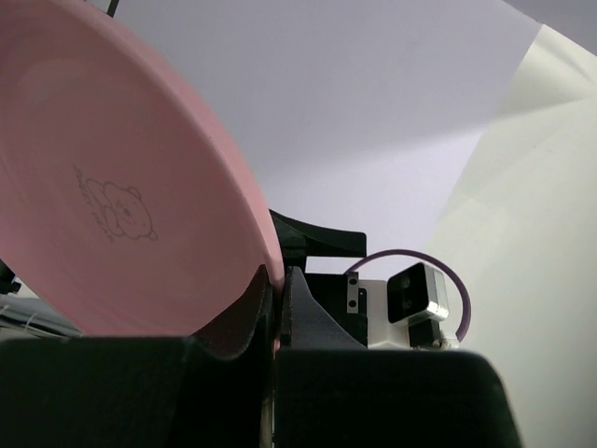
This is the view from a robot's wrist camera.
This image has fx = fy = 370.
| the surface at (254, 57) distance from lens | 73 cm |
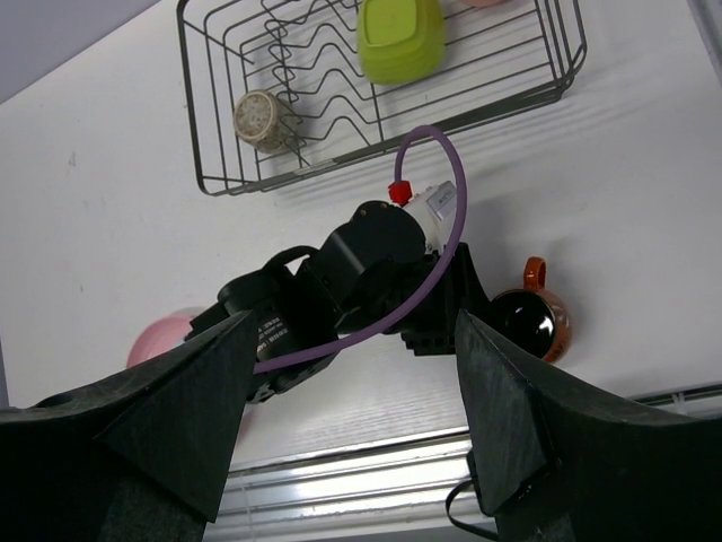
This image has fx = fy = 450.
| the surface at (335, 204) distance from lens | 55 cm |
